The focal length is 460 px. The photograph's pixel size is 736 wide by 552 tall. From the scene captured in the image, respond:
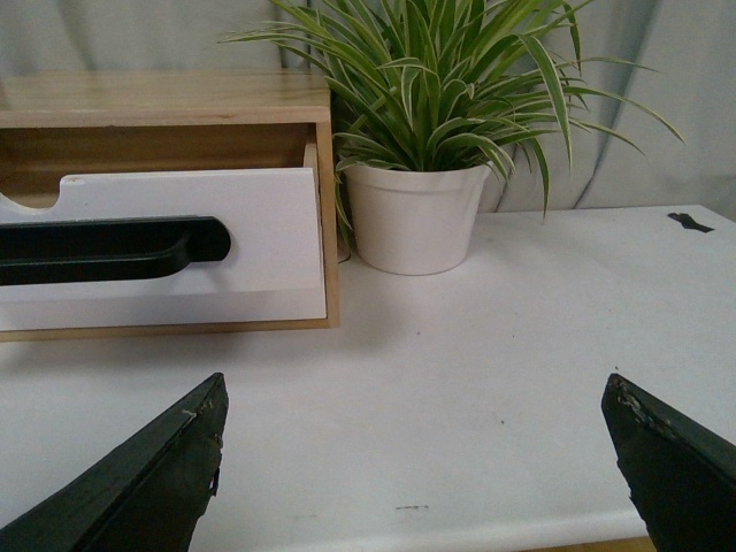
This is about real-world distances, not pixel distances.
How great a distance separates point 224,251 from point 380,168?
0.805 ft

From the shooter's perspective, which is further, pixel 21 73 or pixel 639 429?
pixel 21 73

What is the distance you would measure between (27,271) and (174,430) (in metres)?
0.24

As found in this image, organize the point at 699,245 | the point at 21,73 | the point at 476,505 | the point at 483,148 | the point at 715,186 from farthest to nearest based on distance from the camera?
1. the point at 715,186
2. the point at 699,245
3. the point at 21,73
4. the point at 483,148
5. the point at 476,505

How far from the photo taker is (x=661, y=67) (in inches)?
23.52

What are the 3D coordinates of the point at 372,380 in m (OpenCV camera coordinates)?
(0.003, 0.084, 0.390)

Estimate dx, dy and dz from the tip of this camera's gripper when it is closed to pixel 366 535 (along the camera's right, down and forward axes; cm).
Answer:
(-0.9, 13.1, 17.4)

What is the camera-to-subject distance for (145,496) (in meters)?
0.07

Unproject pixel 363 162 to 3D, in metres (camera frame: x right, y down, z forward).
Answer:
(-0.005, -0.124, 0.476)

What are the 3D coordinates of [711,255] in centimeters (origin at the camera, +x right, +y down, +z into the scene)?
(44.1, -3.3, 58.3)

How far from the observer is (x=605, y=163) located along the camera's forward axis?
0.67m

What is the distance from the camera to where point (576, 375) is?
0.40 metres

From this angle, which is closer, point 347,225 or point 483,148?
point 483,148

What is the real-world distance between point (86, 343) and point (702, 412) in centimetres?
54.1

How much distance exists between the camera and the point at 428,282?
53.0 centimetres

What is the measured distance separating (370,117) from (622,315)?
33.7 centimetres

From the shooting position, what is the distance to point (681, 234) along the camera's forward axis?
637 millimetres

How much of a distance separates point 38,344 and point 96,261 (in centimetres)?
25.6

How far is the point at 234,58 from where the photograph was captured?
537 mm

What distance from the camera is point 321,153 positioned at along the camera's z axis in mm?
350

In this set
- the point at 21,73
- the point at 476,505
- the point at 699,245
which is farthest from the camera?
the point at 699,245

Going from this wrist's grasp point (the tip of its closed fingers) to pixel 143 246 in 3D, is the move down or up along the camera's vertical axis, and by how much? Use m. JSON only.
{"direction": "up", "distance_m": 0.043}

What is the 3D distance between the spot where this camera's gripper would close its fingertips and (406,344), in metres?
0.34

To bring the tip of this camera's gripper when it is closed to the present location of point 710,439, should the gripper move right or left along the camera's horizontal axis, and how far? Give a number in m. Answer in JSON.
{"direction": "right", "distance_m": 0.051}

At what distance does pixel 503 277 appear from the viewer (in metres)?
0.54

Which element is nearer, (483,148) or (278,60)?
(483,148)

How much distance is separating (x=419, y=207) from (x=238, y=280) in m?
0.24
